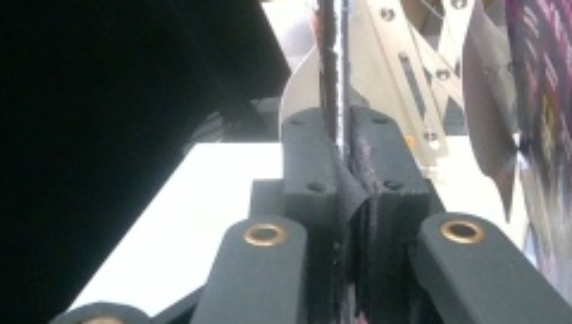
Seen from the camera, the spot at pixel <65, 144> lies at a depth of 4.5 feet.
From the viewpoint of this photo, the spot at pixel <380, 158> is 0.3 feet away.
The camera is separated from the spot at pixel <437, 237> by 0.2 feet.
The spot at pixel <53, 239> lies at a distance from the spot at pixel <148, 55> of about 1.9 feet.
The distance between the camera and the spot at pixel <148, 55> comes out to 5.1 feet.
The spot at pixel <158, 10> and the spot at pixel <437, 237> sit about 5.1 feet from each other.
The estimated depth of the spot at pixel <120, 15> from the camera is 4.8 feet.
